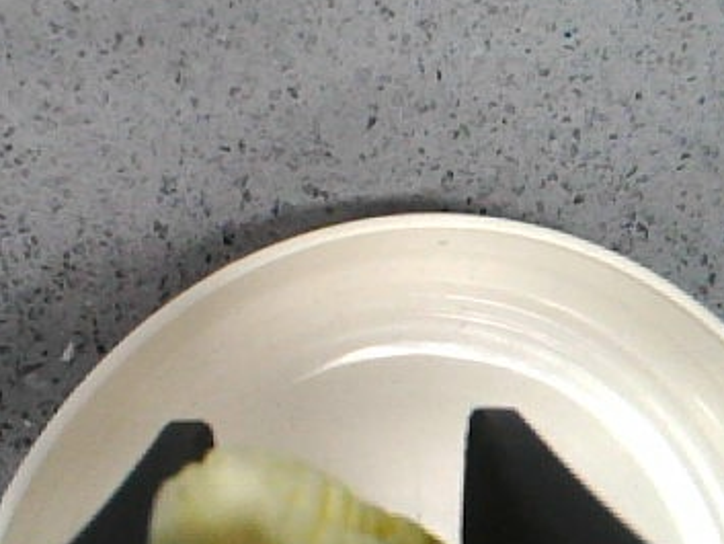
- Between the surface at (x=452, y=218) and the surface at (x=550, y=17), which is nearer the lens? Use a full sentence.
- Between the surface at (x=550, y=17) and the surface at (x=452, y=218), the lens is nearest to the surface at (x=452, y=218).
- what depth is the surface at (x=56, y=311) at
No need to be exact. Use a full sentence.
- The surface at (x=56, y=311) has a depth from the camera of 228 millimeters.
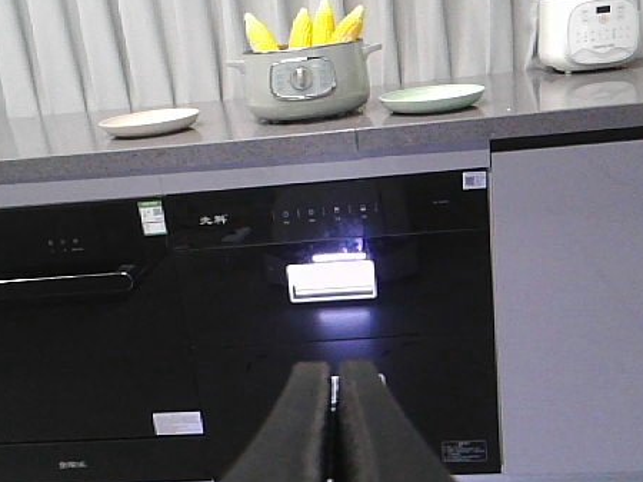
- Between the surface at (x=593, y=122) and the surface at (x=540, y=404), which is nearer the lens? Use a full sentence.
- Between the surface at (x=540, y=404) and the surface at (x=593, y=122), the lens is nearest to the surface at (x=593, y=122).
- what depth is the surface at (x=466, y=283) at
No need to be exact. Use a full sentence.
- The surface at (x=466, y=283) has a depth from the camera of 1315 millimeters.
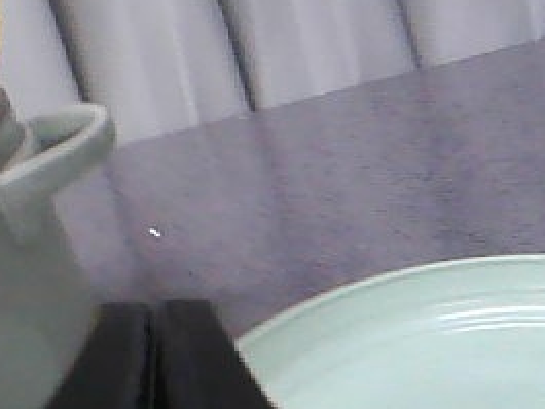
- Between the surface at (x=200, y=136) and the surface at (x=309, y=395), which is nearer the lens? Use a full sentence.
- Between the surface at (x=309, y=395) and the surface at (x=200, y=136), the lens is nearest to the surface at (x=309, y=395).
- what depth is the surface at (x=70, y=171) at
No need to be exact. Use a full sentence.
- The surface at (x=70, y=171) has a depth from the camera of 335 millimeters.
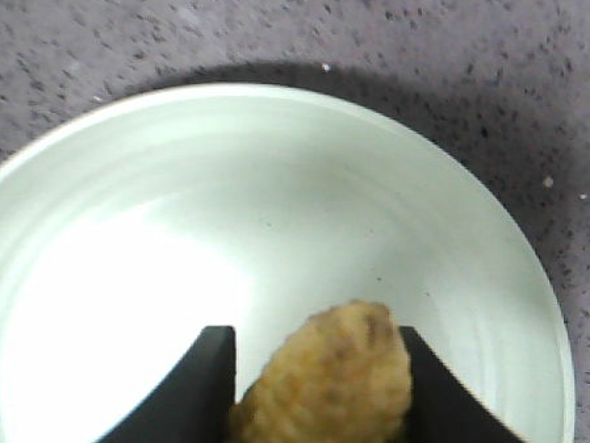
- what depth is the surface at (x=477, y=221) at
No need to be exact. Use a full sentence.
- The surface at (x=477, y=221) has a depth from the camera of 178 millimeters.
